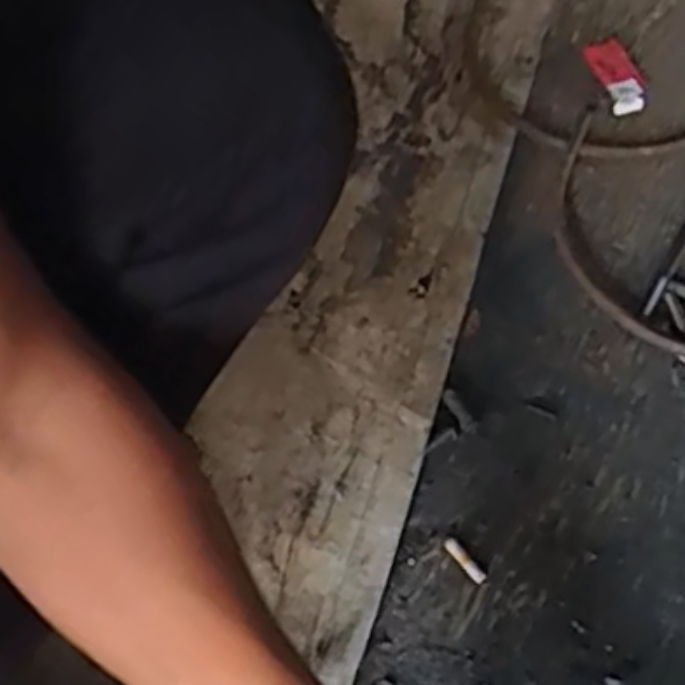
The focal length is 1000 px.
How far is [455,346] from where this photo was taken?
781 mm

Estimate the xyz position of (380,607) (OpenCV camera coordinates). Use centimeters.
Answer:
(2.5, 17.7, 65.2)

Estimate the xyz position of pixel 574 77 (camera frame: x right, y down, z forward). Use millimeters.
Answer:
(214, -238, 955)

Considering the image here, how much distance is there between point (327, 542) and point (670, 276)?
0.361 metres

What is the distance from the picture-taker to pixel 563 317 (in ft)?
2.617

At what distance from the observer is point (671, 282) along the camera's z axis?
31.83 inches

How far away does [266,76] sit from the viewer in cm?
38.2

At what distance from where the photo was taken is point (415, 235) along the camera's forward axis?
2.783 ft

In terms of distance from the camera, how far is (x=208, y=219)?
0.382m

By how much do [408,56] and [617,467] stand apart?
1.534 feet

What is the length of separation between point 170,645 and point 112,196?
168mm

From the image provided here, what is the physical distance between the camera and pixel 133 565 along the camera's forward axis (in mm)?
368

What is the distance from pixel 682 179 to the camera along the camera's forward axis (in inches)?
34.83

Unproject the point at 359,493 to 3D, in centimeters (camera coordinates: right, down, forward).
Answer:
(1.2, 10.6, 69.1)

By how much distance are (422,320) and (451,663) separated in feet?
0.903

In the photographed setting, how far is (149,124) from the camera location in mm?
379
